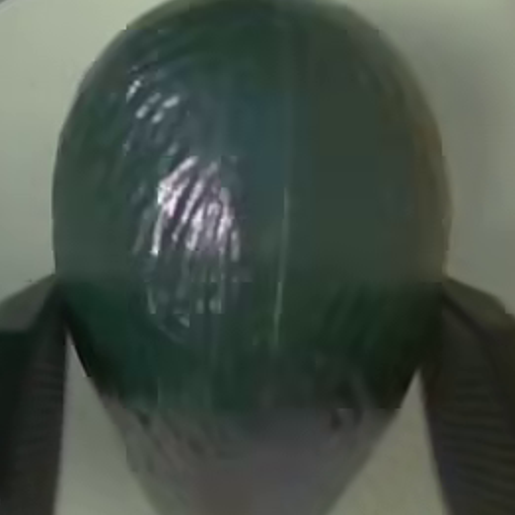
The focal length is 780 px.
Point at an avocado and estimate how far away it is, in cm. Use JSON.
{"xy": [251, 229], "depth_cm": 9.4}
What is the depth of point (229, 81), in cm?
9.5
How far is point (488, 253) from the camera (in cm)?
15.8
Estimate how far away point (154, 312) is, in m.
0.099
